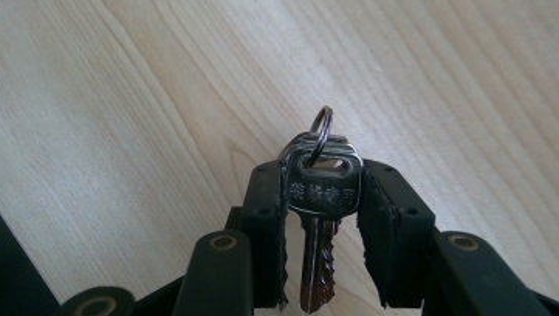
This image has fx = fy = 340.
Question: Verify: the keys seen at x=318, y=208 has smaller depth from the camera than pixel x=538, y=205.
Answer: Yes.

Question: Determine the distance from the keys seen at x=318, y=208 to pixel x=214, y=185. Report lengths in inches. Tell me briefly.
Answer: Pixel x=214, y=185 lies at a distance from the keys seen at x=318, y=208 of about 2.7 inches.

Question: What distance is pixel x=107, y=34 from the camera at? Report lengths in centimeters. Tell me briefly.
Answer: Along the camera's viewing axis, pixel x=107, y=34 is 15.7 centimeters out.

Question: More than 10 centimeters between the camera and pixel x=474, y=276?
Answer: No.

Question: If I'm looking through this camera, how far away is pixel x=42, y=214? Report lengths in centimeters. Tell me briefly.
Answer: Seen from the camera, pixel x=42, y=214 lies at a depth of 15.1 centimeters.

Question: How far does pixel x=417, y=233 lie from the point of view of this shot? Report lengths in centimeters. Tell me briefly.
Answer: Looking through the camera, pixel x=417, y=233 is about 7.2 centimeters away.

